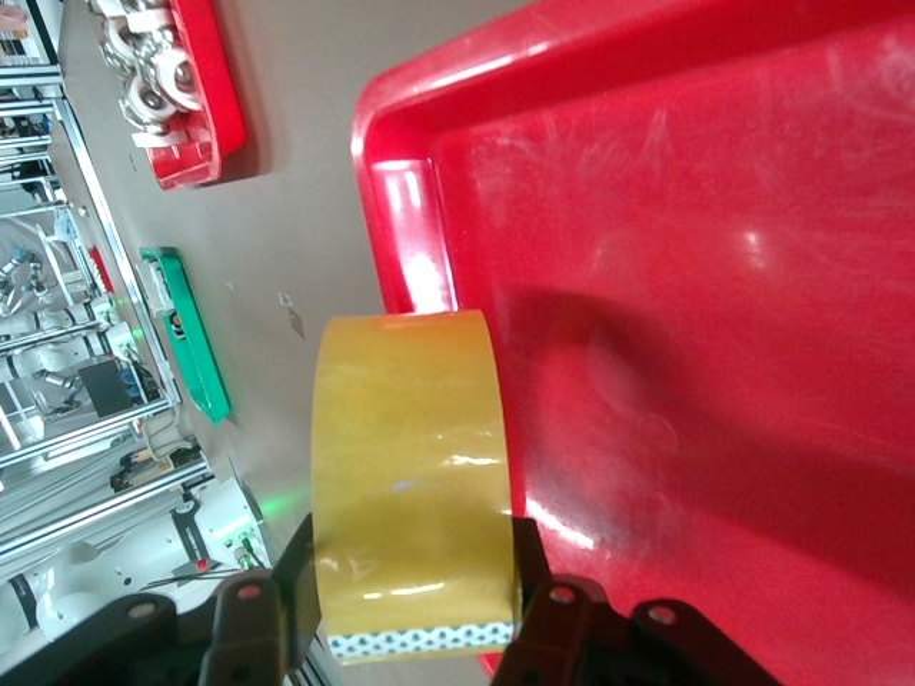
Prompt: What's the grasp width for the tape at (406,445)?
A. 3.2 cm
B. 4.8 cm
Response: B.

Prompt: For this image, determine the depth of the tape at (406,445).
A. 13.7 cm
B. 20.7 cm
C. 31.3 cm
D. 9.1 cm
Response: A.

